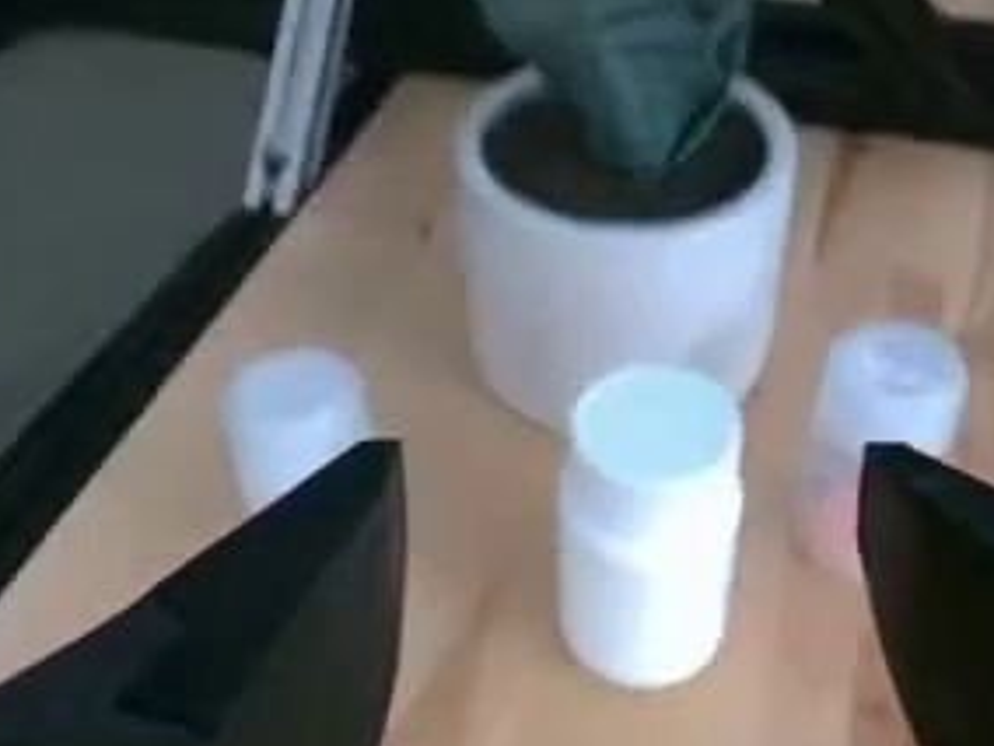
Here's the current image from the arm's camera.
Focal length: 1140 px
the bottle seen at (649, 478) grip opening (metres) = 0.04
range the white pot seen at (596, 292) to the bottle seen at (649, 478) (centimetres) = 8
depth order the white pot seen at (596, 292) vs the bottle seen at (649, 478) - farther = white pot
